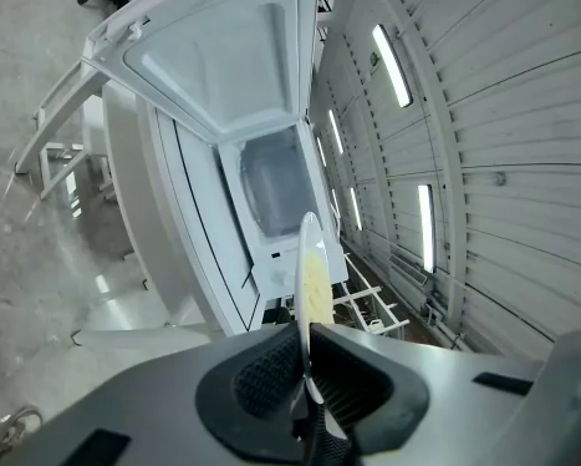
- Need depth of the spot at (401, 214) from the camera. Tell me briefly.
- Roughly 10.6 ft.
- What is the distance between the camera and the spot at (188, 298)? Tell me briefly.
- About 1.5 ft.
- need distance the spot at (447, 298) to the spot at (457, 224)
Answer in a sentence.
- I get 4.2 ft.
- What is the direct line distance between the spot at (419, 187) and the spot at (427, 287)? Tell me briefly.
- Roughly 5.5 ft in a straight line.
- From this vantage point, how far off is the spot at (447, 298)? Answer in a sentence.
- Its depth is about 7.3 ft.
- What distance is the spot at (419, 187) from the camera at? Answer in a sentence.
- Its depth is about 6.5 ft.
- i need the depth for the spot at (457, 224)
Answer in a sentence.
- That's 5.7 ft.
